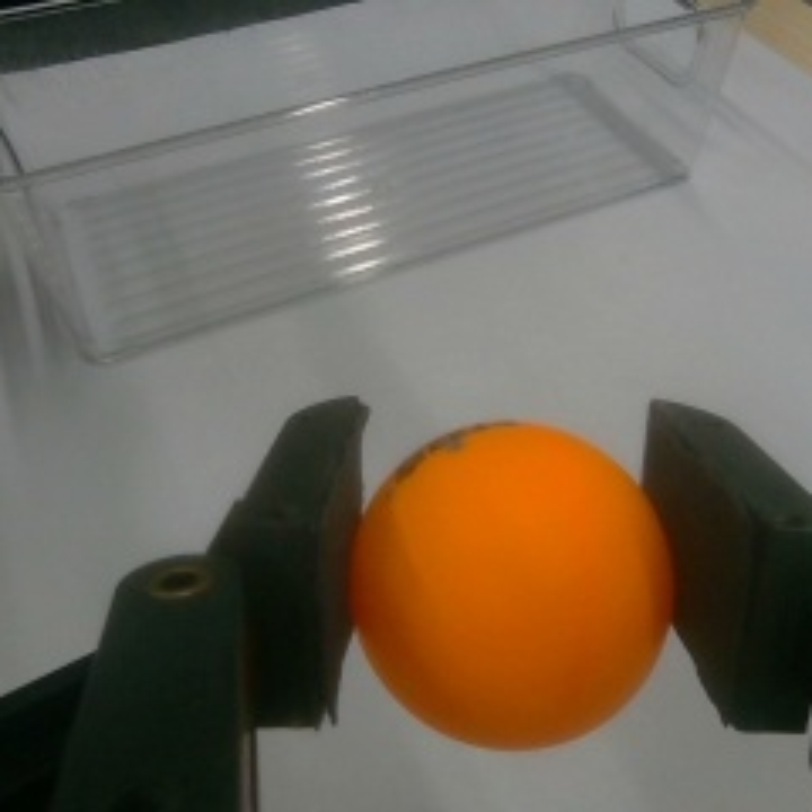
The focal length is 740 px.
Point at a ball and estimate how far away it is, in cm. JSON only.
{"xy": [509, 576], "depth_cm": 6.6}
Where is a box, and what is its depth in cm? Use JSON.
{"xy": [346, 160], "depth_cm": 23.0}
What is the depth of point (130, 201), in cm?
20.7
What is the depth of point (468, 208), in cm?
27.1
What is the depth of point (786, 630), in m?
0.067
